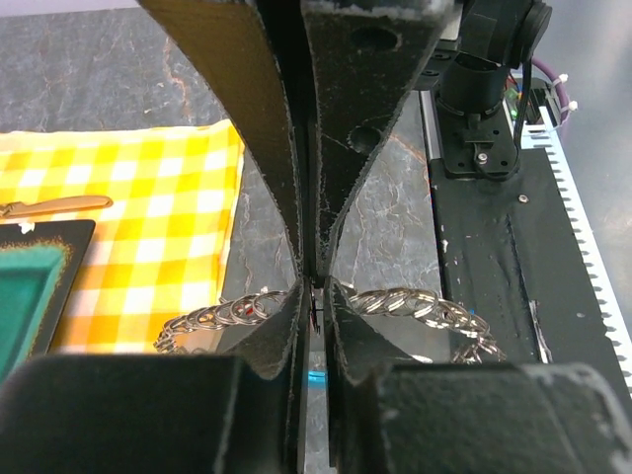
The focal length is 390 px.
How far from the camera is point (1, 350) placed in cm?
31.6

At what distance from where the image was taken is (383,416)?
0.101 feet

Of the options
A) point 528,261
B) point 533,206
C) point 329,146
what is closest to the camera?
point 329,146

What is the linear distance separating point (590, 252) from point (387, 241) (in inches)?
6.63

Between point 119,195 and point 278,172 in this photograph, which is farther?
point 119,195

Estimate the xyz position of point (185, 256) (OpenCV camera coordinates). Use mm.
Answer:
(-123, 17, 349)

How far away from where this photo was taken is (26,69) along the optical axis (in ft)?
1.729

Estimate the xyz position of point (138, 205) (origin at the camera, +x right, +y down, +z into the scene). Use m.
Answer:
(-0.183, -0.032, 0.385)

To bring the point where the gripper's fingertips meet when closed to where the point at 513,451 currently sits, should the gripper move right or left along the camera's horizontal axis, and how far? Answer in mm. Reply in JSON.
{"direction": "right", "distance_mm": 16}

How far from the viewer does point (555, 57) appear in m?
0.442

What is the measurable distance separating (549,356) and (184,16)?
31.4cm

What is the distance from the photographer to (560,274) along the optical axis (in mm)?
312

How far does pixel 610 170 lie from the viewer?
360mm

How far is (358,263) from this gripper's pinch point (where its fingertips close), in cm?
19.2

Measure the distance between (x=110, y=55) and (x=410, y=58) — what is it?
1.953ft

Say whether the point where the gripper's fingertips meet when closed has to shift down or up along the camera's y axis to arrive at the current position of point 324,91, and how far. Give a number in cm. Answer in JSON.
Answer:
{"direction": "up", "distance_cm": 4.7}

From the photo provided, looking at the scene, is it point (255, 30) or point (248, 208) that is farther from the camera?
point (248, 208)

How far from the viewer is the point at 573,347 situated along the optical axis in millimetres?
284

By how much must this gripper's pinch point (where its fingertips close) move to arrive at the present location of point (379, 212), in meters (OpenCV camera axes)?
(0.056, -0.042, 0.213)

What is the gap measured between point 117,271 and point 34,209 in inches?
5.18

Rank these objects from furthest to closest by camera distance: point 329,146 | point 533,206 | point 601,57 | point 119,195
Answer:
1. point 601,57
2. point 119,195
3. point 533,206
4. point 329,146

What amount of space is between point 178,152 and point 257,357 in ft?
1.266

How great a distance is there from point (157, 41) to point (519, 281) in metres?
0.542

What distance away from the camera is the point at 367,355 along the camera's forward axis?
0.263 ft

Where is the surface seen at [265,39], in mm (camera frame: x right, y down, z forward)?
(-10, -34, 65)

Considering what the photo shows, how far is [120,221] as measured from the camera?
1.240ft

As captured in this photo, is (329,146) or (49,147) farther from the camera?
(49,147)
